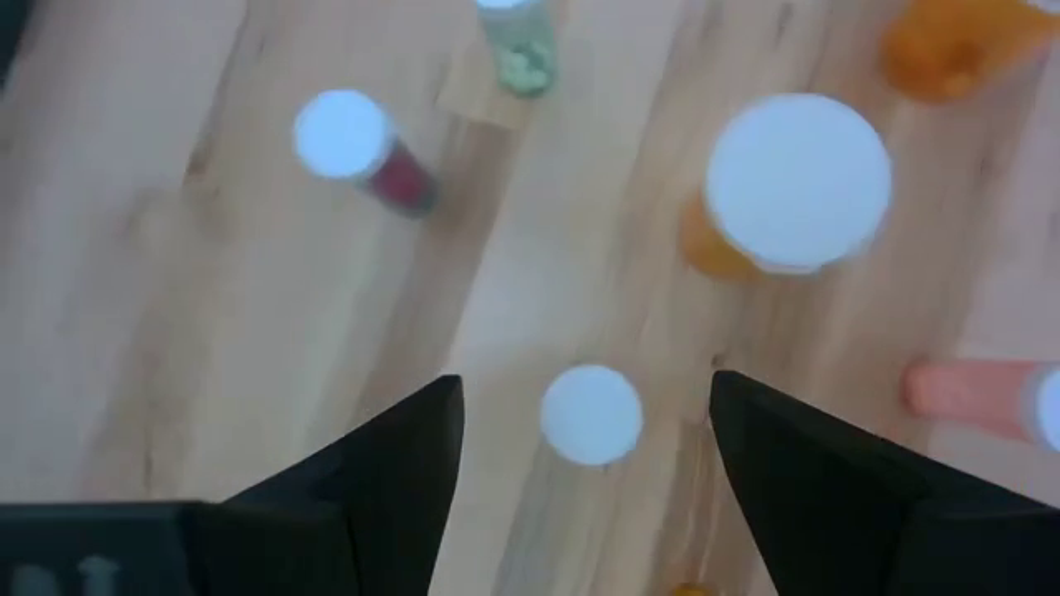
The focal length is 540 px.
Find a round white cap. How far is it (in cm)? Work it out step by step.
Position in the image: (590, 406)
Edge pixels: (542, 415), (641, 415)
Apparent span = 641 − 542 = 99 px
Actual span ≈ 2.6 cm
Depth = focal length × actual span ÷ apparent span = 540 × 2.6 ÷ 99 = 14.2 cm
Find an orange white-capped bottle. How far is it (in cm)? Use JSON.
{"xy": [991, 394], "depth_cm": 15.0}
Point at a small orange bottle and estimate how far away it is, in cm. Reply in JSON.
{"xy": [954, 40], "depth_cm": 17.4}
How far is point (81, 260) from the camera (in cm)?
22.6
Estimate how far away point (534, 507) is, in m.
0.202
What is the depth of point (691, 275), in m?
0.202
